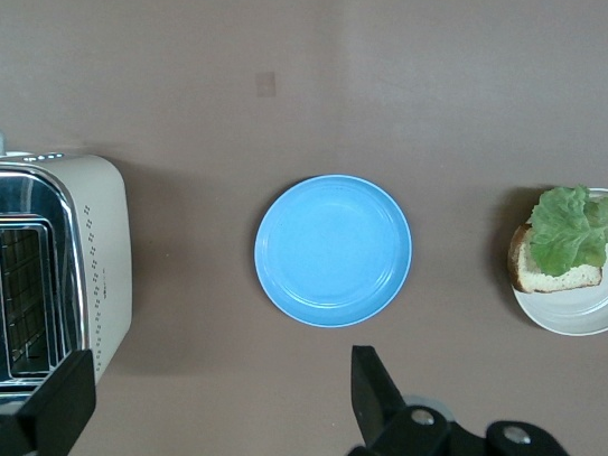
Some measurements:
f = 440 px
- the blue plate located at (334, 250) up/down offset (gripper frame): Down by 5 cm
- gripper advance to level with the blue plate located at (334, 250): 39 cm
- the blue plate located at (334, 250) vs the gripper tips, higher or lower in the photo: Higher
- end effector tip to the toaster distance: 30 cm
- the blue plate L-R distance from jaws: Right by 11 cm
